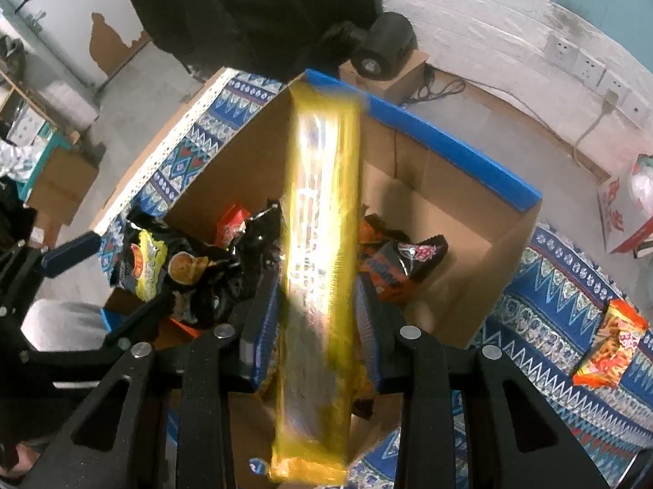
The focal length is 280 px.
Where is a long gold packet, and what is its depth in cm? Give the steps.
Position in the image: (319, 239)
Edges: (281, 282), (352, 286)
Size in the image = sqrt((352 - 281)^2 + (286 - 282)^2) = 71 px
Real size: about 2.6 cm
Depth = focal length * real size / size in the image = 280 * 2.6 / 71 = 10.3 cm
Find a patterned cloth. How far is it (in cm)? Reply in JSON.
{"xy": [542, 290], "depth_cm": 19.2}
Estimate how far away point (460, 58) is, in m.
0.659
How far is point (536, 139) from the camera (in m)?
0.623
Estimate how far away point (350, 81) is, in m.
0.752
